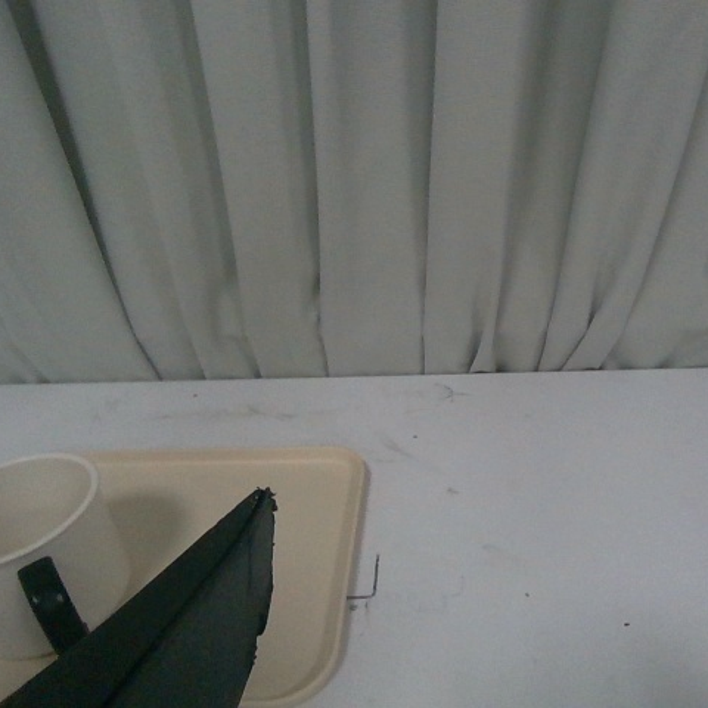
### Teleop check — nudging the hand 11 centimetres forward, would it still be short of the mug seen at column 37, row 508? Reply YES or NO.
YES.

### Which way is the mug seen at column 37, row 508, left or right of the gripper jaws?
Left.

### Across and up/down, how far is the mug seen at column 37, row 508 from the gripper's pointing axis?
Left: 28.1 centimetres; down: 21.2 centimetres.

